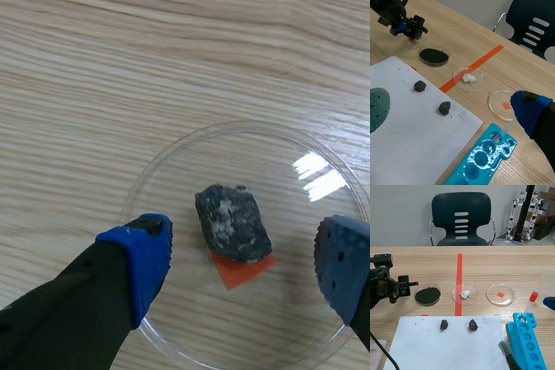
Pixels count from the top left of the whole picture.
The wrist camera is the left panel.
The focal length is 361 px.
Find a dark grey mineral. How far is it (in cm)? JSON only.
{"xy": [230, 222], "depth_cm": 11.9}
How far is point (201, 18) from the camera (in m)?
0.137
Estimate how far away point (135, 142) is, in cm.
13.7
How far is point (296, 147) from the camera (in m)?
0.134
